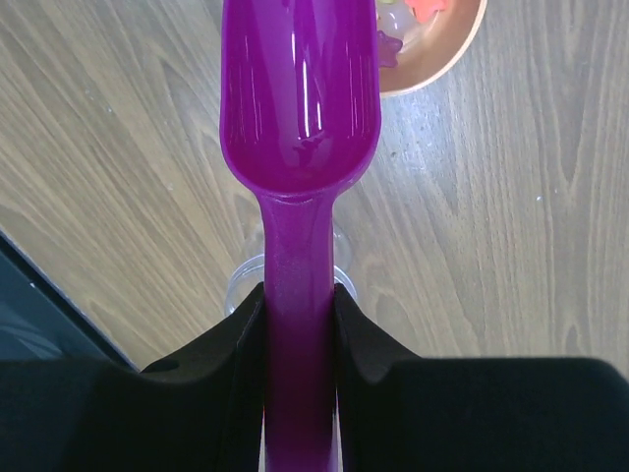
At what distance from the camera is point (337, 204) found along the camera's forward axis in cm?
26.3

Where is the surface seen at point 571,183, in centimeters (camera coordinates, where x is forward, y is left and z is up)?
(24.6, -16.4, 3.5)

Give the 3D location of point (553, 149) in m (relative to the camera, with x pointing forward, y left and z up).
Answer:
(0.234, -0.145, 0.054)

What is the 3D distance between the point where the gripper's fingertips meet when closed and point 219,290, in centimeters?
18.4

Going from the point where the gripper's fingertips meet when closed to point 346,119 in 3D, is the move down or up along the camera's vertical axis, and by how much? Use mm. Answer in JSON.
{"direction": "up", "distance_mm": 59}

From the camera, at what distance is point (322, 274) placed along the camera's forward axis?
12.0 cm

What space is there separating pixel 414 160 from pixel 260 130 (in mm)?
142

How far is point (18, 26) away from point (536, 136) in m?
0.298

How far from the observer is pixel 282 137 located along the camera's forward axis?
0.413ft

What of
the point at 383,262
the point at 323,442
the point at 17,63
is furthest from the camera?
the point at 383,262

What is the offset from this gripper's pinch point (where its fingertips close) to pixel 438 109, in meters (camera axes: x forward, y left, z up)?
(0.074, -0.077, 0.094)

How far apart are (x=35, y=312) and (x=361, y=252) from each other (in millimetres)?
295

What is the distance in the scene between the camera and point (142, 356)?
0.372m

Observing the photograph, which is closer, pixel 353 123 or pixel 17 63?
pixel 353 123

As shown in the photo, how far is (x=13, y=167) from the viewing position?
25.7cm

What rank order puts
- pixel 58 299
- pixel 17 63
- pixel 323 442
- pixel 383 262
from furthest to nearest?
pixel 58 299, pixel 383 262, pixel 17 63, pixel 323 442

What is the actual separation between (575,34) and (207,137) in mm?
210

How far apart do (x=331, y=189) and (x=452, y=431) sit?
0.314ft

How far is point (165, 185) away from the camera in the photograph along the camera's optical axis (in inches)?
10.24

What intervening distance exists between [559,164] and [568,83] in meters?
0.051

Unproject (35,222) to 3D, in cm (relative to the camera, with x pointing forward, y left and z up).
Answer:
(28.3, 20.9, 1.1)

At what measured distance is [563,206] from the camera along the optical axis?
0.256 meters

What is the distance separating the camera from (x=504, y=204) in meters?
0.258

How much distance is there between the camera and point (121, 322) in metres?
0.344

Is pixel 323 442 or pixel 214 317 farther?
pixel 214 317

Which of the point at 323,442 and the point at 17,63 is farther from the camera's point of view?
the point at 17,63

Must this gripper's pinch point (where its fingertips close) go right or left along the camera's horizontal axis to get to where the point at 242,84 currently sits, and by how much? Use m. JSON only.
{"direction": "left", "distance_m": 0.018}
